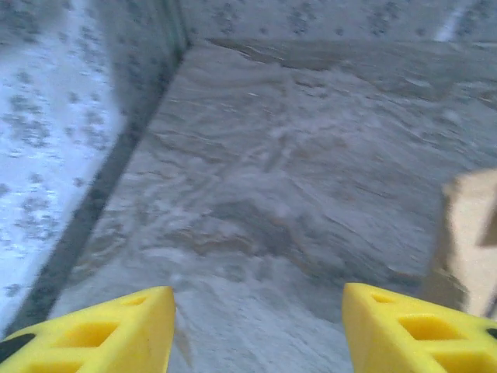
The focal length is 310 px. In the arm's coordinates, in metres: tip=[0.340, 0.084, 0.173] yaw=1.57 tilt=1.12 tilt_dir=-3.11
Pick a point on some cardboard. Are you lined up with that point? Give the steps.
Cardboard: pixel (475, 237)
Where the gripper would land if lowered straight down: below the picture
Error right in the picture ~ 0.097 m
Error up in the picture ~ 0.038 m
Picture right, in the arm's axes = (cos(yaw), sin(yaw)) = (cos(1.57), sin(1.57)) = (0.001, 1.000)
Picture up, in the arm's axes = (-sin(yaw), cos(yaw)) = (-1.000, 0.001)
Move = error right * picture right + error up * picture up = 0.097 * (0.001, 1.000) + 0.038 * (-1.000, 0.001) = (-0.038, 0.097) m
Target = tip + move = (0.340, 0.084) + (-0.038, 0.097) = (0.302, 0.181) m
Distance to move = sqrt((-0.038)**2 + 0.097**2) = 0.104 m
Lined up (within 0.02 m)? 0.104 >= 0.02, so no
